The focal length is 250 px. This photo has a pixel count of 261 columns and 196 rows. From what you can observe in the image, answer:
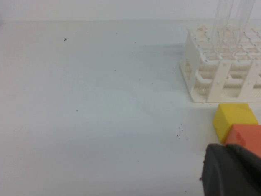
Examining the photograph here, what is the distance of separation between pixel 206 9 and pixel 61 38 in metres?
0.326

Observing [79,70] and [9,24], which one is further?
[9,24]

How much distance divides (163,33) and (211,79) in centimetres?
21.5

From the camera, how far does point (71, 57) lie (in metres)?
0.445

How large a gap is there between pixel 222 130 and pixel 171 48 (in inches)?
8.78

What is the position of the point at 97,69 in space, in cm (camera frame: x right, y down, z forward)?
(-5.5, -4.7, 41.4)

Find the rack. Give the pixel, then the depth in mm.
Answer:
(223, 77), 327 mm

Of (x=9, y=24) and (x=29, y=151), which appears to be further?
(x=9, y=24)

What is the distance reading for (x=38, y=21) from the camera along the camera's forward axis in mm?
580

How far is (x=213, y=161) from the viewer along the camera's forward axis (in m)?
0.100

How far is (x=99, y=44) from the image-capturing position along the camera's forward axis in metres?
0.487

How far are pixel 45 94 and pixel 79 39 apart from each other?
182 mm

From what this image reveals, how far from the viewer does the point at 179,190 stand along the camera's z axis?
0.242 meters

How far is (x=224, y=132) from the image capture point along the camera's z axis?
0.922 ft

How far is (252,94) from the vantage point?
0.350 metres

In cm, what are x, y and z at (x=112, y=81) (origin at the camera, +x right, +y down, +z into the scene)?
(-2.8, -2.5, 38.7)

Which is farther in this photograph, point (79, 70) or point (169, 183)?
point (79, 70)

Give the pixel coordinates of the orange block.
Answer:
(248, 137)

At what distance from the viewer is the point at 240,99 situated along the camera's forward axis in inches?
13.81
